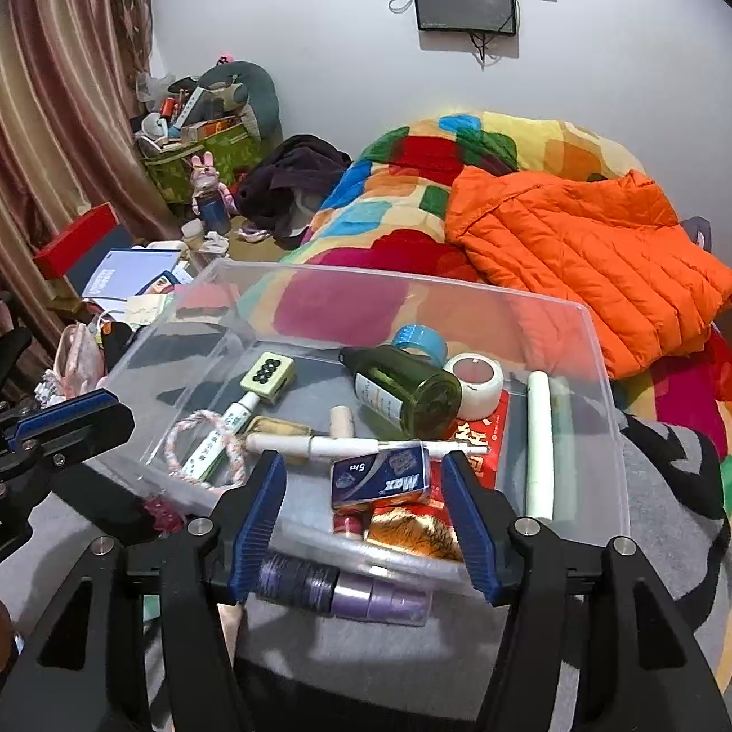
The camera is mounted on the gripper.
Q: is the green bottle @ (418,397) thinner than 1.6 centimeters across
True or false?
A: false
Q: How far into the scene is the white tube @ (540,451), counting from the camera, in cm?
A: 17.8 centimeters
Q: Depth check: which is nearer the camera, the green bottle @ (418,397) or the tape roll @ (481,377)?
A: the green bottle
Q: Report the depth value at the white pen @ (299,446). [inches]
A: 7.1 inches
